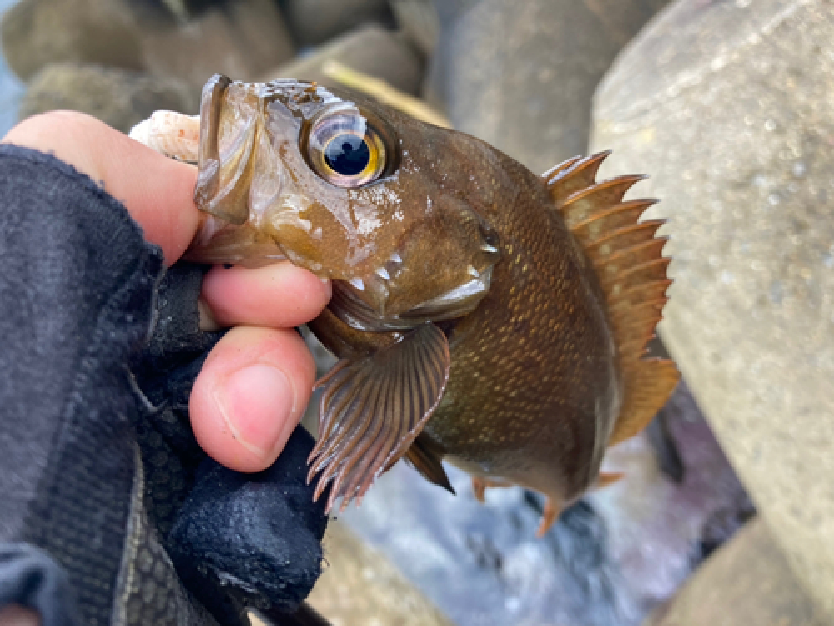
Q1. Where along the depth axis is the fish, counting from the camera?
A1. 12.4 cm

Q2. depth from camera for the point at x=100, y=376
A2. 9.3 cm

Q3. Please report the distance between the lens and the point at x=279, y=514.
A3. 10.7 cm

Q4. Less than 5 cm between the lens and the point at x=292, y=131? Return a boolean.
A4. false

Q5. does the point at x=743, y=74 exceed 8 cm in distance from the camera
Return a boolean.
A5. true

